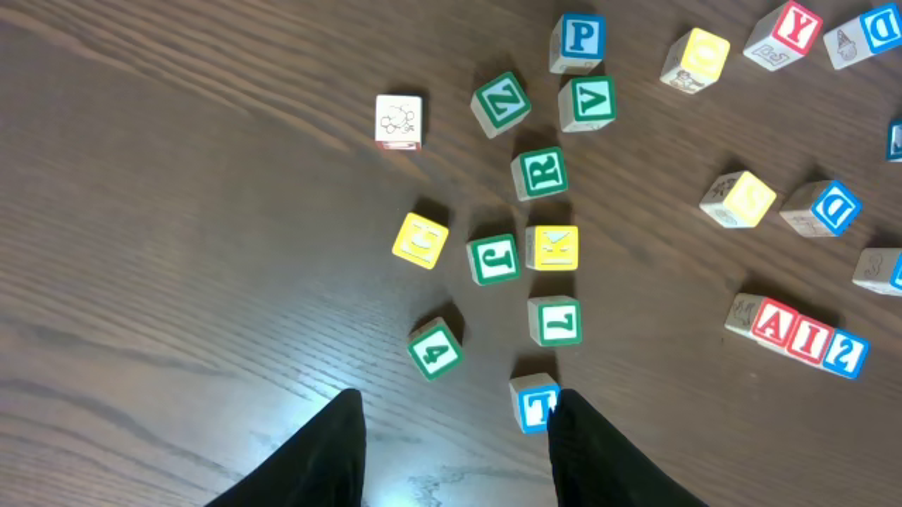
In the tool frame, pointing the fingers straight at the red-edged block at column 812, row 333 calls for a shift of 259 millimetres to the right and 123 millimetres down.
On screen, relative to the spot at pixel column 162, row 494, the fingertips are higher.
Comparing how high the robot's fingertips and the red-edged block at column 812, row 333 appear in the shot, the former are lower.
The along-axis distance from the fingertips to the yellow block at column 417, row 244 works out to 208 millimetres.
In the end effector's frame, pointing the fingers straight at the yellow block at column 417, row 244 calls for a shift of 24 millimetres to the left and 57 millimetres down.
